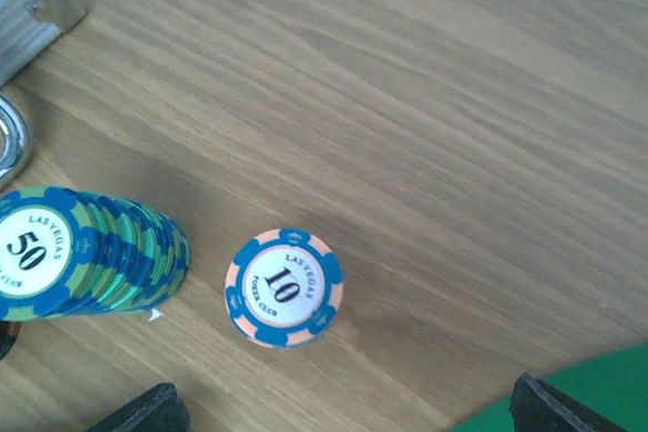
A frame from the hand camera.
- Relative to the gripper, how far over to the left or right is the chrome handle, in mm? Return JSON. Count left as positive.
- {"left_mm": 134}
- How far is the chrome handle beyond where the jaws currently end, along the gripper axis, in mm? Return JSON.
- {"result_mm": 104}
